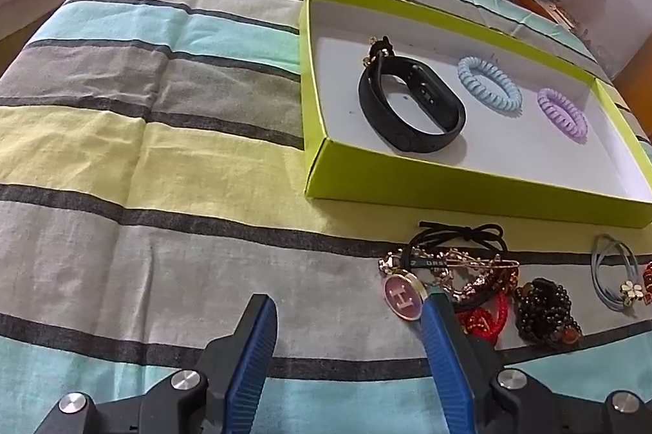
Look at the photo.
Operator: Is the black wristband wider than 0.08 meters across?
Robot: No.
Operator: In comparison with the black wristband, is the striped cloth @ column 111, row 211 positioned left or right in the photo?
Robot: Left.
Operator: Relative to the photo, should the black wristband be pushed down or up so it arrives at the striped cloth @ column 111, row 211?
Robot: Down.
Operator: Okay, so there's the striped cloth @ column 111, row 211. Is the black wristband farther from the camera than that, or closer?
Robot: Farther.
